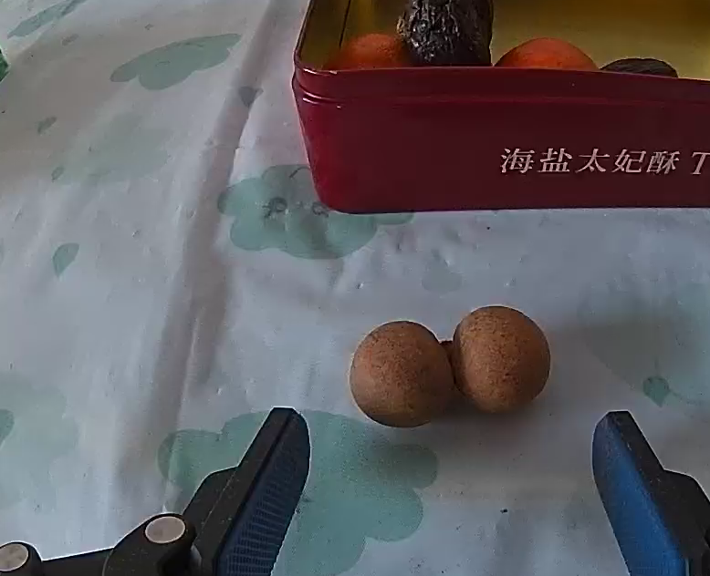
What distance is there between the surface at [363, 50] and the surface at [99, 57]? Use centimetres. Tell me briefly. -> The distance is about 19.0 centimeters.
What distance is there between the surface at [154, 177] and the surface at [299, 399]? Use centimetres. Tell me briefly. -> The distance is about 10.9 centimeters.
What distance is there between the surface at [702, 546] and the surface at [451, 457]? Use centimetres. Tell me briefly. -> The distance is about 6.9 centimeters.
